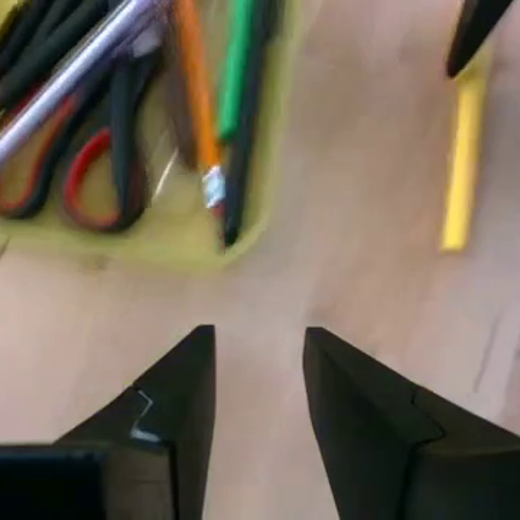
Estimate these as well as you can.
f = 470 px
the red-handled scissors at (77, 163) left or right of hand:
left
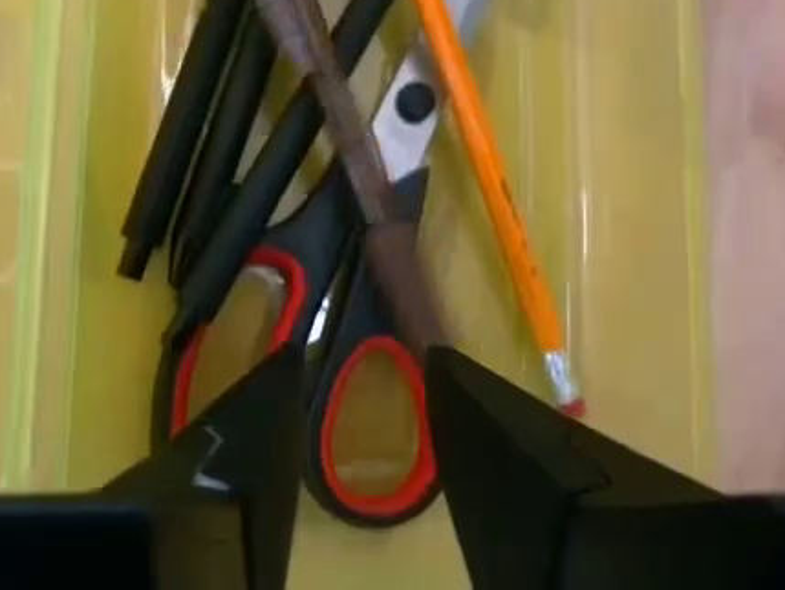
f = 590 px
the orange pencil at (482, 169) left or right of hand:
right
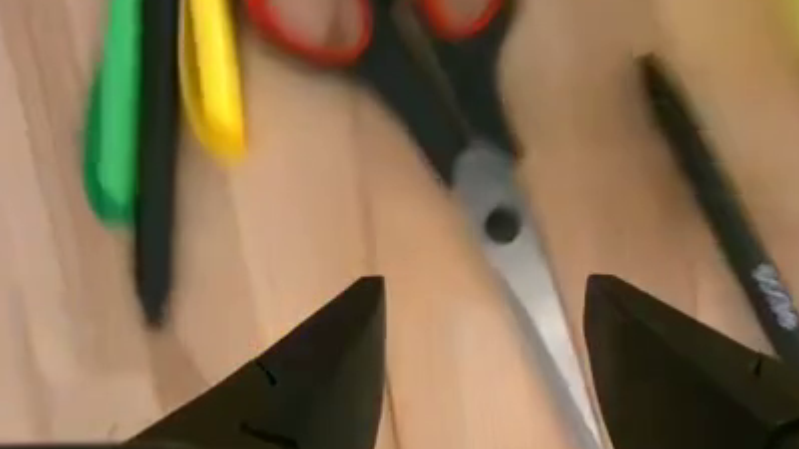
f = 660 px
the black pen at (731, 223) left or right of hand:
right
